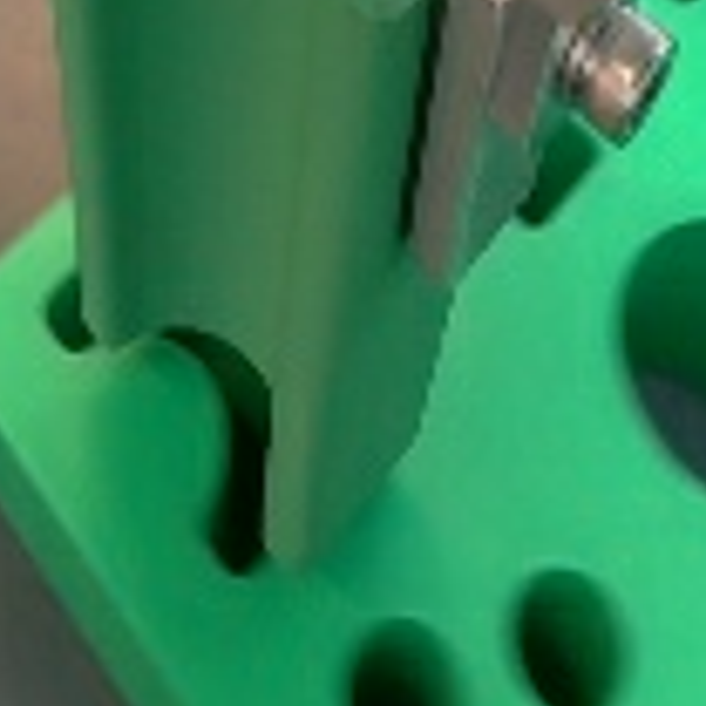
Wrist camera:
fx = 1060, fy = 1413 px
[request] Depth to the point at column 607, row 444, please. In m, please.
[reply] The camera sees the point at column 607, row 444 at a depth of 0.219 m.
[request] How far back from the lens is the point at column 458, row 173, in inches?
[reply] Seen from the camera, the point at column 458, row 173 lies at a depth of 5.1 in.
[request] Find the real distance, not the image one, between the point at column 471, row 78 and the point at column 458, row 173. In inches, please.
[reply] The Euclidean distance from the point at column 471, row 78 to the point at column 458, row 173 measures 0.5 in.
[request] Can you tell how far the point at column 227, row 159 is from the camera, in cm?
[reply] In camera coordinates, the point at column 227, row 159 has a depth of 16.9 cm.
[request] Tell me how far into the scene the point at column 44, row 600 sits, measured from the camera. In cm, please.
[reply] Looking through the camera, the point at column 44, row 600 is about 24.3 cm away.
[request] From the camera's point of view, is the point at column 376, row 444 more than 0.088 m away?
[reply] Yes.
